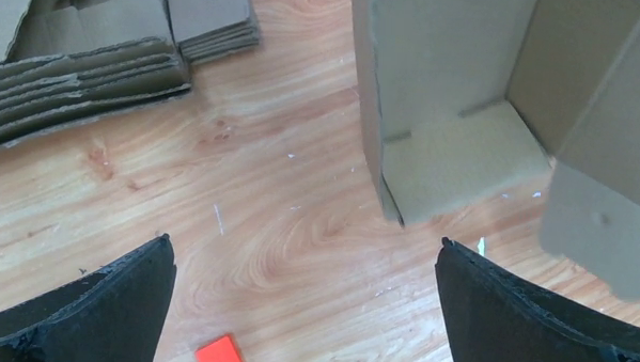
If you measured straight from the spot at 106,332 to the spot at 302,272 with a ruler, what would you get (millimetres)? 239
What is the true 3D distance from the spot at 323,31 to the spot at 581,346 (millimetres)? 340
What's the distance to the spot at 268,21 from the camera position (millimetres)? 373
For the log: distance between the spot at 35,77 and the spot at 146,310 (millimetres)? 209
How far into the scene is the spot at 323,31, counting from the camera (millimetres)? 376
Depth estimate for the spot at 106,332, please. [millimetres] 96
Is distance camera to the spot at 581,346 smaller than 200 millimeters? yes
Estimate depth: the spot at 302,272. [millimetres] 330
